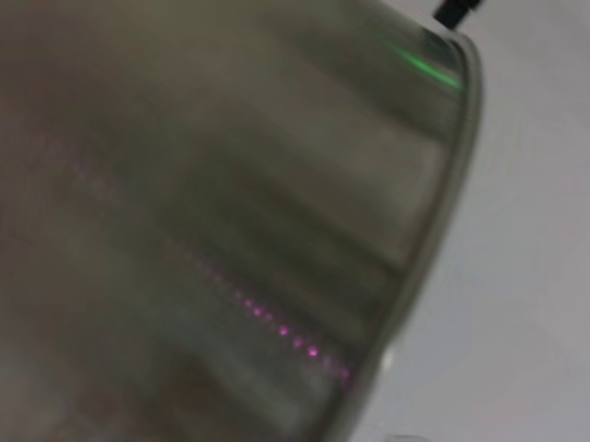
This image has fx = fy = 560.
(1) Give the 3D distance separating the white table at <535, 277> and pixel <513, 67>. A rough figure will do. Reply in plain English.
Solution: A string stretched from the white table at <535, 277> to pixel <513, 67> would measure 21 centimeters.
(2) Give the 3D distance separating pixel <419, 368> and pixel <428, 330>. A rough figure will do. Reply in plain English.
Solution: A string stretched from pixel <419, 368> to pixel <428, 330> would measure 3 centimeters.
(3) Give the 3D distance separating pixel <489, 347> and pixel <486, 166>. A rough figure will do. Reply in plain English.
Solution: A string stretched from pixel <489, 347> to pixel <486, 166> would measure 18 centimeters.
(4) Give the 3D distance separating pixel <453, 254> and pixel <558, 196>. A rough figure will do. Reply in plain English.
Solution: A string stretched from pixel <453, 254> to pixel <558, 196> would measure 12 centimeters.
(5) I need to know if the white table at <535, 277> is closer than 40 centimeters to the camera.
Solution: no
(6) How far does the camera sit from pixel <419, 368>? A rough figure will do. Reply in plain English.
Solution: From where the picture was taken, pixel <419, 368> is about 48 centimeters away.
